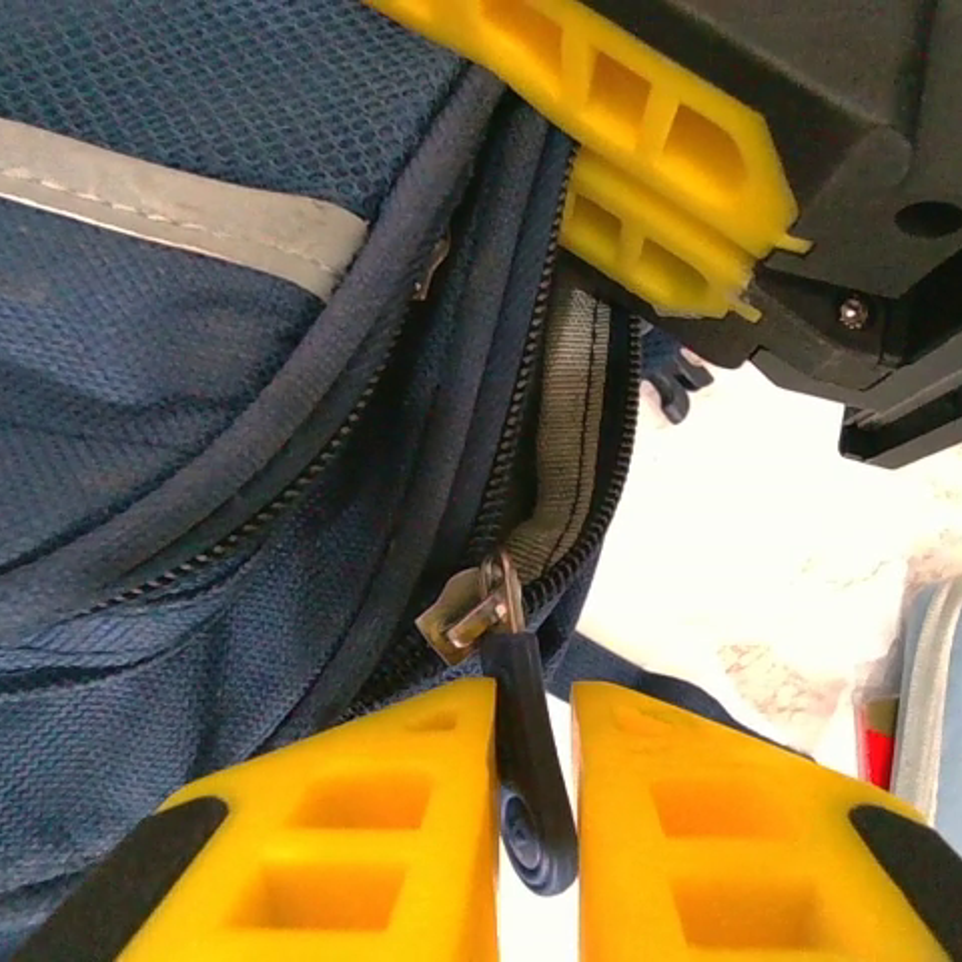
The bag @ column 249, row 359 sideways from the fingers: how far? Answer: 3.1 centimeters to the left
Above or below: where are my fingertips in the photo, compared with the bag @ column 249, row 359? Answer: Below
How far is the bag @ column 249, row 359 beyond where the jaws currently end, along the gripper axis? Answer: Roughly 0.9 centimeters
